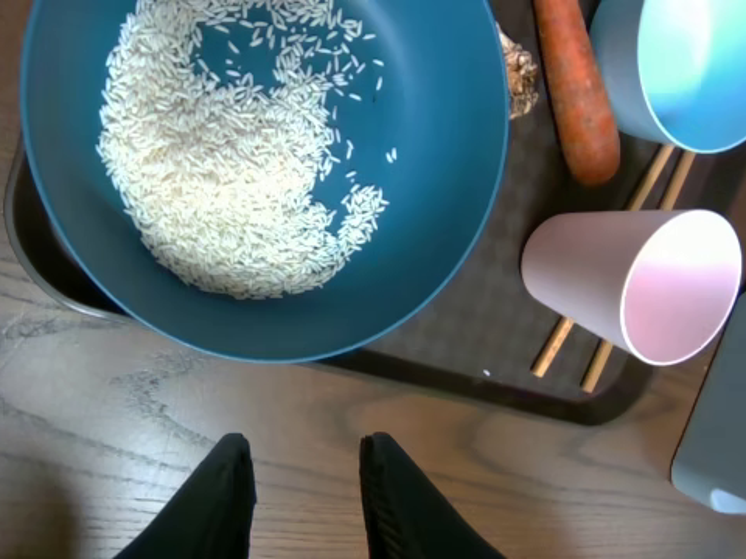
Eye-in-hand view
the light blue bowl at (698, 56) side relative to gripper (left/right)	right
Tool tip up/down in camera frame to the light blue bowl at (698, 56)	up
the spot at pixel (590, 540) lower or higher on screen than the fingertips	lower
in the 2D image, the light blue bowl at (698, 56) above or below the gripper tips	above
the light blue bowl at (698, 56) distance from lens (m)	0.303
